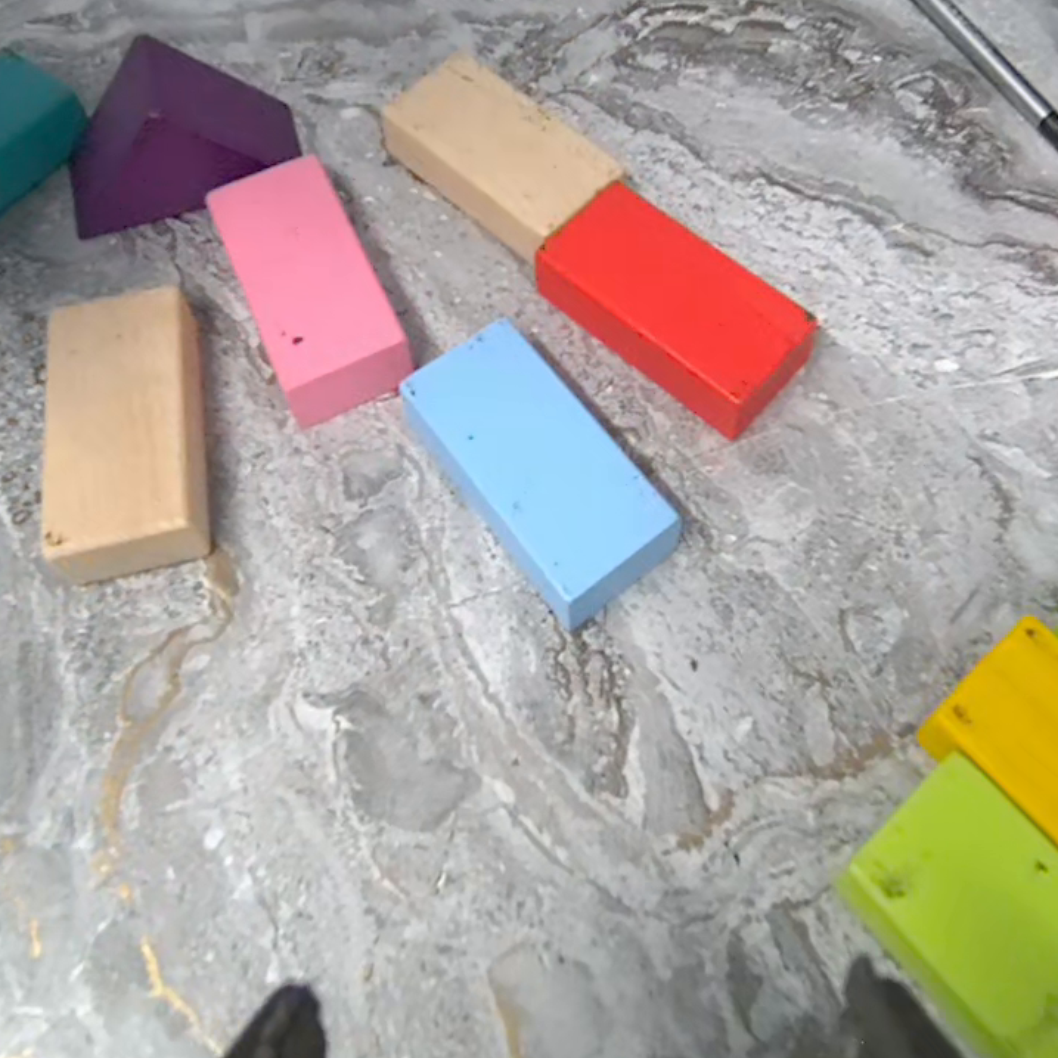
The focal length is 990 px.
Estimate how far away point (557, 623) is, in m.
0.201
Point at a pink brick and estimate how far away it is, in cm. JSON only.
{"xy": [306, 287], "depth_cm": 22.3}
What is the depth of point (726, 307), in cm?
22.1
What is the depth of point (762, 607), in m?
0.203
